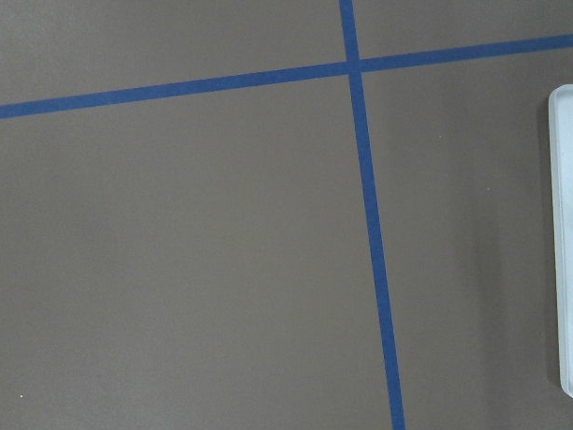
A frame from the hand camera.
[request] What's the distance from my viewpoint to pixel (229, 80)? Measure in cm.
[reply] about 33.6 cm
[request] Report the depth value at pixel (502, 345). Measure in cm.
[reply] about 34.1 cm
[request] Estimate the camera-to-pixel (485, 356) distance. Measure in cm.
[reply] about 34.1 cm
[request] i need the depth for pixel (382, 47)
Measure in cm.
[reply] about 33.6 cm
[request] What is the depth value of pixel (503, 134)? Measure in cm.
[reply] about 33.7 cm
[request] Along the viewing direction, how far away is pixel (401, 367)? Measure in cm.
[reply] about 34.2 cm
